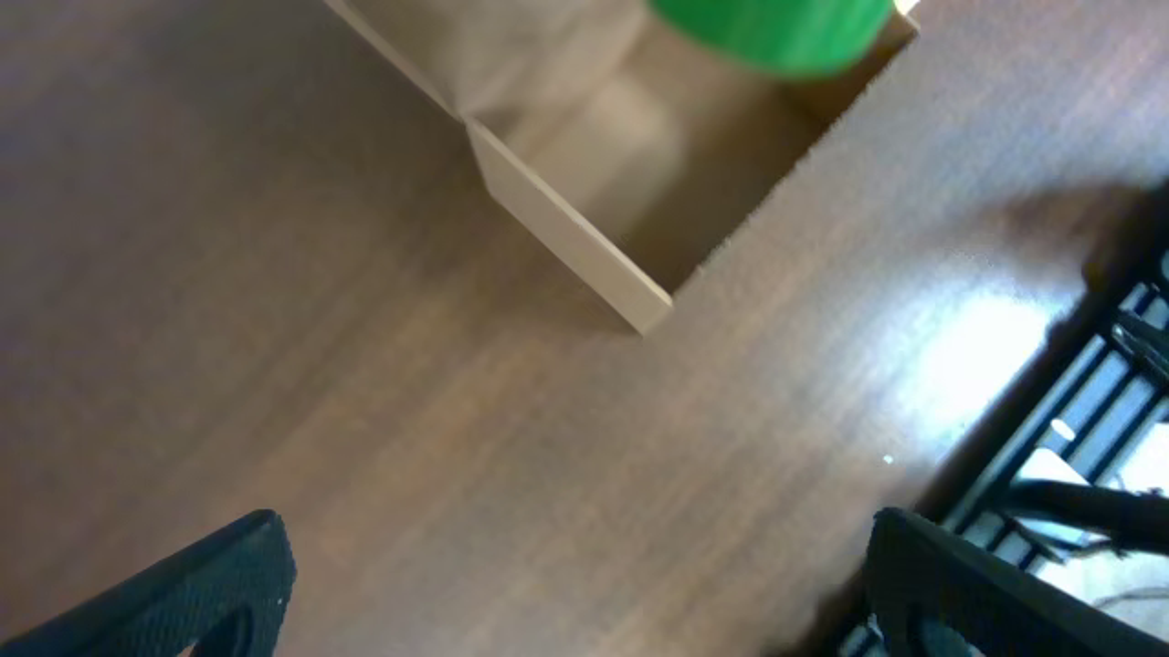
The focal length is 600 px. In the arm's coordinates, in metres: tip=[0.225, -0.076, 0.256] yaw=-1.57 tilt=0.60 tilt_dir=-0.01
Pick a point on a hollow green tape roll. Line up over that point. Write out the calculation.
Hollow green tape roll: at (797, 37)
Going straight down, the gripper lands at: (580, 447)
Offset right in the picture ≈ 0.063 m
Offset up in the picture ≈ 0.131 m
Picture right, in the arm's axes = (cos(yaw), sin(yaw)) = (cos(-1.57), sin(-1.57)) = (0.001, -1.000)
Picture up, in the arm's axes = (-sin(yaw), cos(yaw)) = (1.000, 0.001)
Move = offset right × picture right + offset up × picture up = 0.063 × (0.001, -1.000) + 0.131 × (1.000, 0.001) = (0.131, -0.063) m
Goal = tip + move = (0.225, -0.076) + (0.131, -0.063) = (0.356, -0.139) m
Length of the move = √(0.131² + (-0.063)²) = 0.145 m
Lined up to begin with (within 0.02 m)? 0.145 ≥ 0.02, so no
